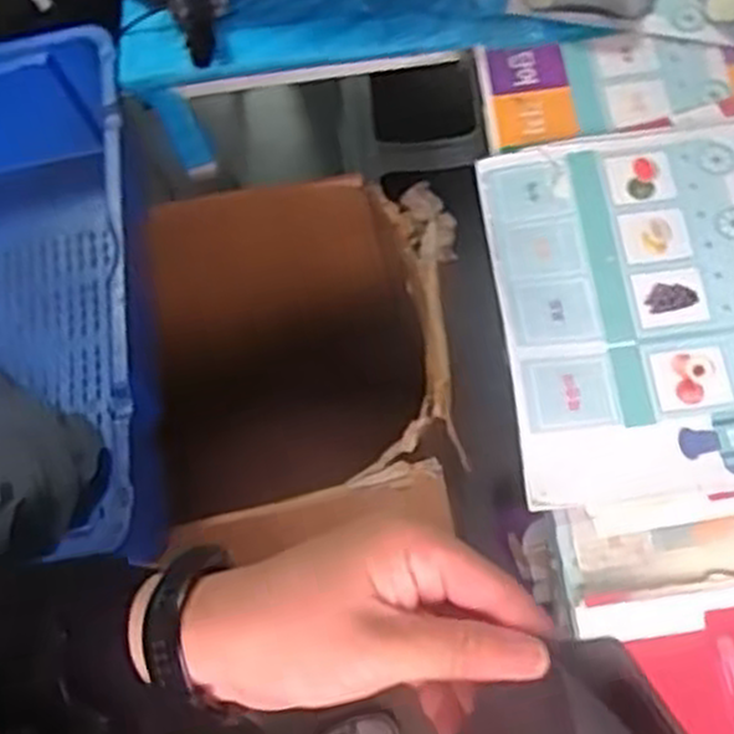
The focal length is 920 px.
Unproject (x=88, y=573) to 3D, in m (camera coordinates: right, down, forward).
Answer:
(-0.117, 0.087, 0.398)

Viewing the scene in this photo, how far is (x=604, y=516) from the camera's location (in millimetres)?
794

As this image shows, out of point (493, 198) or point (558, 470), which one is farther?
point (493, 198)

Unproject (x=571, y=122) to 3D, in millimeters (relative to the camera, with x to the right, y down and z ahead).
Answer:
(224, -267, 998)

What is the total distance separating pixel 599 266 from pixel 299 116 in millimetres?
1396

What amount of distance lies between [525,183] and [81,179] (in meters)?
0.664

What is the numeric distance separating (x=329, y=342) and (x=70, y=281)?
0.368 meters

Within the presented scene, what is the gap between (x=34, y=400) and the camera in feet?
3.693

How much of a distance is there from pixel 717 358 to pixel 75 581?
642 mm

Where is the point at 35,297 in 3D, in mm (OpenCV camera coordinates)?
(-418, -87, 1206)

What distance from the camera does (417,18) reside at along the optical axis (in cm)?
111.7

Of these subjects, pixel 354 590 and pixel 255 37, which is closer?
pixel 354 590

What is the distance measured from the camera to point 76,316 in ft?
3.882

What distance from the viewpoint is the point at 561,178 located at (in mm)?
948

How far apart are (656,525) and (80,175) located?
92.4cm

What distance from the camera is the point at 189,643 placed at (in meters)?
0.351

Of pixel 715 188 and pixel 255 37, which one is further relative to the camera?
pixel 255 37

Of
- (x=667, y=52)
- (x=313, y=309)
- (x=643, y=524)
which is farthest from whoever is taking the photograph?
(x=313, y=309)

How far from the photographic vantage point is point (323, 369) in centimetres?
139.1

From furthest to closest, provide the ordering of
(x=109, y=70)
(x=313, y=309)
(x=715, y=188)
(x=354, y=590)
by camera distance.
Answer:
(x=313, y=309), (x=109, y=70), (x=715, y=188), (x=354, y=590)

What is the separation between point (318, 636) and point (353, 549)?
0.116 feet

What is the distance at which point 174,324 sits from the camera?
1.375m

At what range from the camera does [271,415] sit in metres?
1.435
